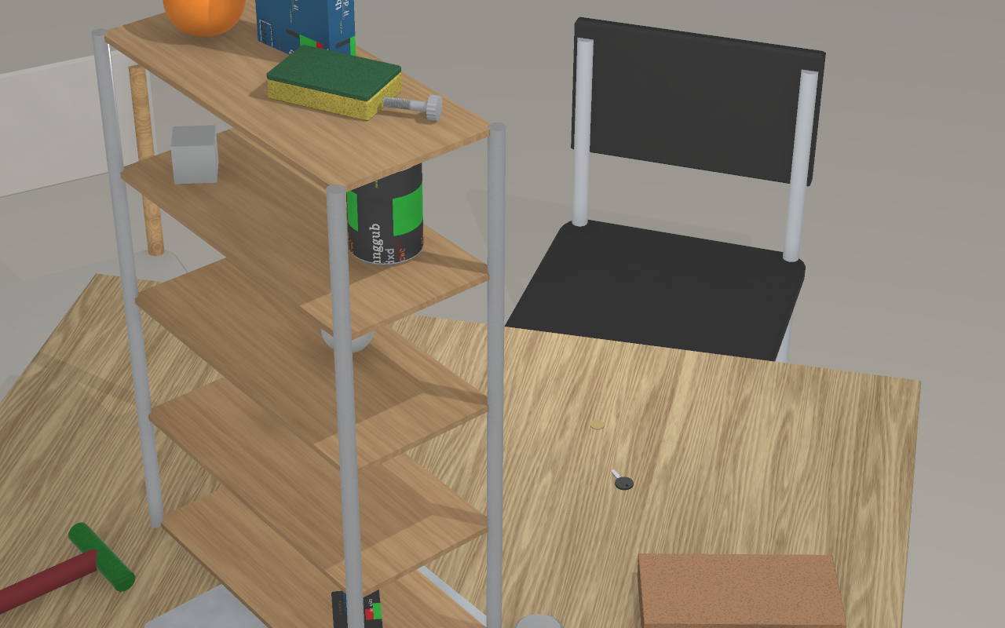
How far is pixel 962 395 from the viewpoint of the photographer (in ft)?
12.670

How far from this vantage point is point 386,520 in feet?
6.850

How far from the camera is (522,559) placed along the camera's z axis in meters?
2.289

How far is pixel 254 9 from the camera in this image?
6.672 feet

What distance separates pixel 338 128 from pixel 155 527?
714 millimetres

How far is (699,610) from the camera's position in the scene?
2.169 m

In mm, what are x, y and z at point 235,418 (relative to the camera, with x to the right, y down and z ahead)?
(-304, 118, 2238)

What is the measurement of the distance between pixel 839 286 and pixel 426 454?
6.329 ft

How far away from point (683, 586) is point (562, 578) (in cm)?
14.6

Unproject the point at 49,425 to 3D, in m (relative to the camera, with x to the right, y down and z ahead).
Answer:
(-0.576, 0.141, 2.500)

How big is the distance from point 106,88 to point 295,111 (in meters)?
0.270

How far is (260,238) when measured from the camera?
195.9cm

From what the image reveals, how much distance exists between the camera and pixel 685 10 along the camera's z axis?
533.4 centimetres

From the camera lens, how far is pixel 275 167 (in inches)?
81.81

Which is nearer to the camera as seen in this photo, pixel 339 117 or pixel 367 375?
pixel 339 117

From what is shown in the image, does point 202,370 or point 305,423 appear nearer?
point 305,423

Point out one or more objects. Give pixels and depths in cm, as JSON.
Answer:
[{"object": "can", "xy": [387, 218], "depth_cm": 188.4}, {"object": "hammer", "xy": [71, 570], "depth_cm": 223.6}]

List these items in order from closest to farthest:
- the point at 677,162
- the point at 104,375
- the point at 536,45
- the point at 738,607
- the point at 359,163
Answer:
the point at 359,163
the point at 738,607
the point at 104,375
the point at 677,162
the point at 536,45
